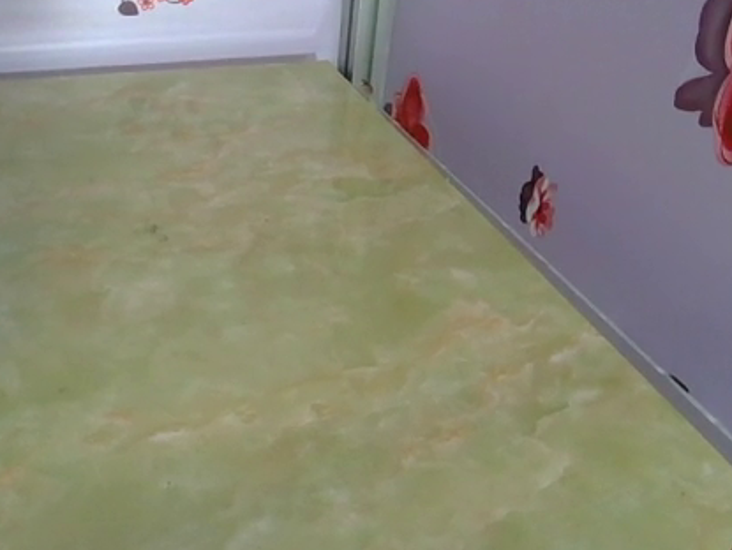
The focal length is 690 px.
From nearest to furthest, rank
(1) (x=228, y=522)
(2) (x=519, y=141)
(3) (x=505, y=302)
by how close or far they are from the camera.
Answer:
1. (1) (x=228, y=522)
2. (3) (x=505, y=302)
3. (2) (x=519, y=141)

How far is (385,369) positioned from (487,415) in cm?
4.8

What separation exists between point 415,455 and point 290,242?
0.497ft

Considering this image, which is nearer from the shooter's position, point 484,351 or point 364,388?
point 364,388

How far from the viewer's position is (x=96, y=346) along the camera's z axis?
29.4 cm

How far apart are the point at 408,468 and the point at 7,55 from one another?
448 mm

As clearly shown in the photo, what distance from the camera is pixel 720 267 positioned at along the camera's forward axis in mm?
349

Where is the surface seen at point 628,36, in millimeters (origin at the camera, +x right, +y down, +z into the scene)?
(143, -130, 379)

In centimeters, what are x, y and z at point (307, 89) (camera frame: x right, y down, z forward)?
(-4.5, -14.4, 54.2)

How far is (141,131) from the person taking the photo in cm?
45.6

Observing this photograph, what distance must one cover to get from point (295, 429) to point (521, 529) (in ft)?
0.306

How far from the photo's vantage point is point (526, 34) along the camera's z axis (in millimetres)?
454

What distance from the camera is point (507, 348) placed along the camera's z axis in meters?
0.322

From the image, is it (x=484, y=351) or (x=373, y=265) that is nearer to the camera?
(x=484, y=351)

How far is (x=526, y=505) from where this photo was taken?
0.824 ft

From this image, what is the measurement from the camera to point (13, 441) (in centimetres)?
25.0

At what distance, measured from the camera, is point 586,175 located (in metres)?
0.426

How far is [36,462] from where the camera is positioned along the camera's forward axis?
0.799 ft

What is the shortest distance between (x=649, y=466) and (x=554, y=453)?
3.9cm

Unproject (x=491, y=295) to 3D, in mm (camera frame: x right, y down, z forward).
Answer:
(64, 11, 353)

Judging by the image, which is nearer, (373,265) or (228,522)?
(228,522)

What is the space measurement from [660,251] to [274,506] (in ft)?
0.859

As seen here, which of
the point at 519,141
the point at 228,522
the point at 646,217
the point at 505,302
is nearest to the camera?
the point at 228,522
